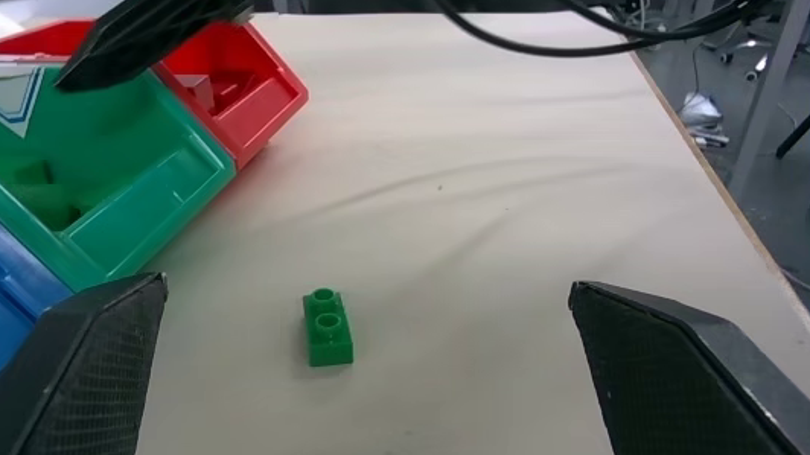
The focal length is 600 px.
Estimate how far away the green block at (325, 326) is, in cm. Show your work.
Real size ≈ 1.5 cm
Edge pixels: (307, 329), (349, 324)
Size in pixels = sqrt((349 - 307)^2 + (329 - 324)^2) = 42 px
Distance from the camera = focal length * real size / size in pixels = 600 * 1.5 / 42 = 21.4 cm
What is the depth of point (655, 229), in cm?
27.0
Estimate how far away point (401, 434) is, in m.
0.18
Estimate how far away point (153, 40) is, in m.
0.24
